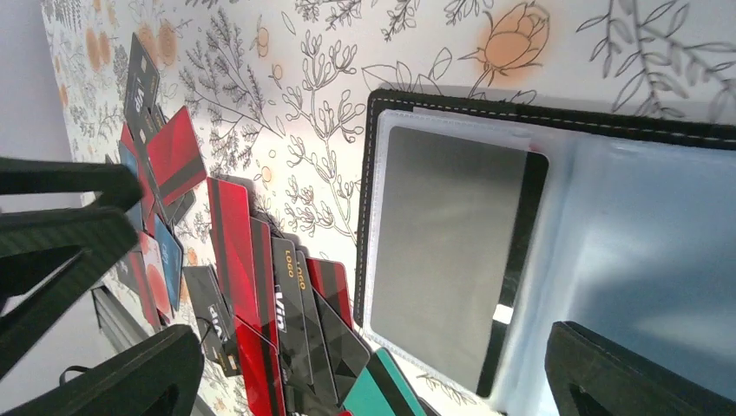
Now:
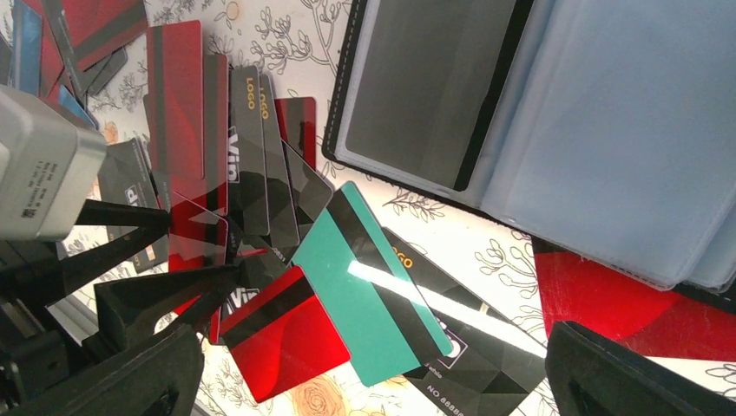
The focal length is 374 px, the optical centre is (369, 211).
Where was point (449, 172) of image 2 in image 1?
[470, 377]
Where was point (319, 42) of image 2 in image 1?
[340, 214]
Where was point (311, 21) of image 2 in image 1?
[330, 194]
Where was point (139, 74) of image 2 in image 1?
[205, 214]
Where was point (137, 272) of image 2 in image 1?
[225, 376]
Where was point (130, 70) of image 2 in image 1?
[199, 209]
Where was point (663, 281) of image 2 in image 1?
out of view
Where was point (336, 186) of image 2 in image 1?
[372, 349]
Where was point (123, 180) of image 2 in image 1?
[206, 299]
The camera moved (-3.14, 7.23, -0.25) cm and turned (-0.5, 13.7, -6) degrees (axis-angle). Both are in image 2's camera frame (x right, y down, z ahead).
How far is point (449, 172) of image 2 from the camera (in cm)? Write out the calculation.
Same point in image 1: (470, 377)
Lens distortion: small
Corrected for the turn = (470, 377) rotated by (0.5, -13.7, 6) degrees = (361, 373)
Parallax in y = 373 - 172 = 201 px
Pixels from centre = 373 - 211 = 162 px
Depth = (focal length · move down - pixels from centre · move ahead) / parallax = (374 · 7.23 - 162 · (-0.25)) / 201 = (2704.02 - (-40.5)) / 201 = 2744.52 / 201 = 13.7 cm
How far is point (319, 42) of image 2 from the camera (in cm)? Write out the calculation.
Same point in image 1: (340, 214)
Lens distortion: small
Corrected for the turn = (340, 214) rotated by (0.5, -13.7, 6) degrees = (247, 203)
Parallax in y = 203 - 42 = 161 px
Pixels from centre = 203 - 211 = -8 px
Depth = (focal length · move down - pixels from centre · move ahead) / parallax = (374 · 7.23 - (-8) · (-0.25)) / 161 = (2704.02 - 2) / 161 = 2702.02 / 161 = 16.8 cm
